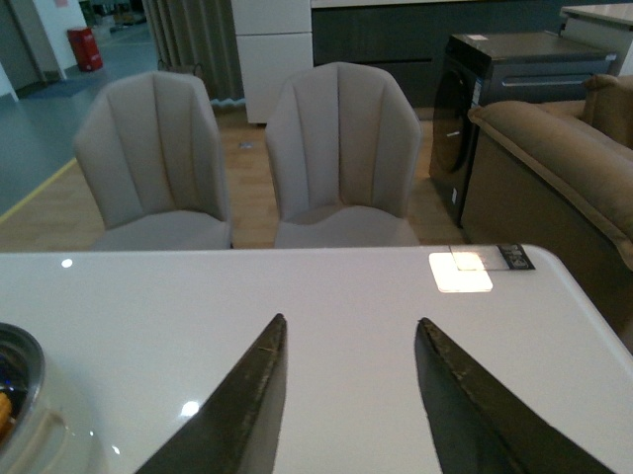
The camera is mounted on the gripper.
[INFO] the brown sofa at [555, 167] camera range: 1.21 metres
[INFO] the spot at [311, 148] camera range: 1.26 metres
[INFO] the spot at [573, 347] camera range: 0.57 metres
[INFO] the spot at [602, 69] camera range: 1.66 metres
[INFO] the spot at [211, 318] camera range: 0.63 metres
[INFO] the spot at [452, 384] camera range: 0.08 metres
